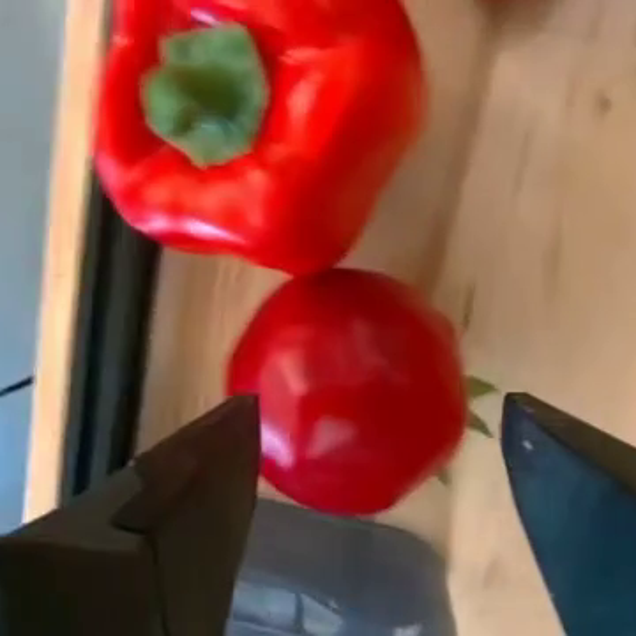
With the gripper as reference, the bell pepper located at (258, 108) sits to the left.
For the jaws to point directly at the bell pepper located at (258, 108), the camera frame direction is up.
The straight-line distance between the gripper tips and the round red tomato is 2 cm.
The bell pepper located at (258, 108) lies at roughly 11 cm from the camera.
